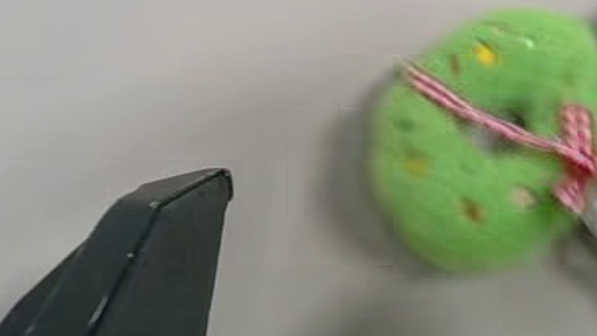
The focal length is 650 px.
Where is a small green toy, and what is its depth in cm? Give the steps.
Position in the image: (527, 76)
Opposite edges: (437, 45), (562, 233)
Span in the image = √((562 - 437)² + (233 - 45)²) = 226 px
Actual span ≈ 5.7 cm
Depth = focal length × actual span / span in the image = 650 × 5.7 / 226 = 16.4 cm
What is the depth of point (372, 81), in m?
0.182
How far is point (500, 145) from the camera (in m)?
0.151
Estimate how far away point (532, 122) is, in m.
0.154
